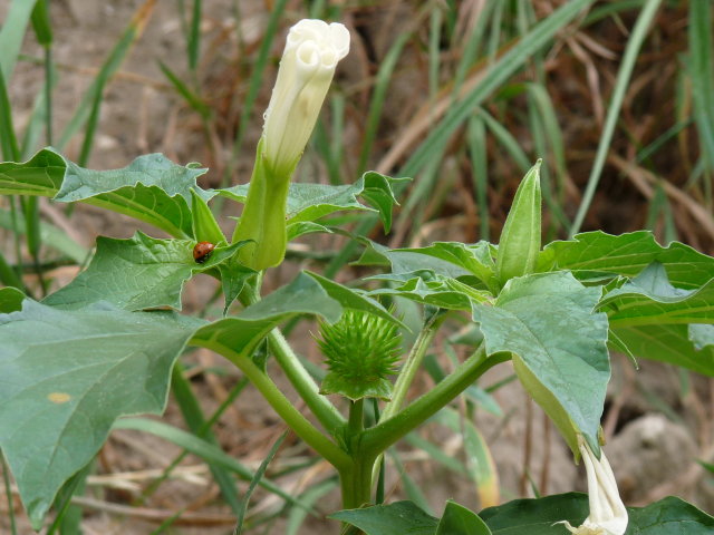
the green calyx at pixel x=263, y=216 how wide
From the image, the width of the green calyx at pixel x=263, y=216 is estimated at 1.2 cm.
Camera-to-large broad leaf at pixel x=137, y=274 range?
From where the picture was taken, the large broad leaf at pixel x=137, y=274 is about 36.5 cm away.
The green stem at pixel x=282, y=406 is how far from the camera?
Measured from the camera, the green stem at pixel x=282, y=406 is 36.0 cm away.
What is the length of the white flower tube at pixel x=287, y=135 at its widest or tallest, whichever is longer?
The span of the white flower tube at pixel x=287, y=135 along its longest direction is 6.7 cm.
Longest side of the green calyx at pixel x=263, y=216 — how long?
Tip to tip, the green calyx at pixel x=263, y=216 measures about 3.5 cm.
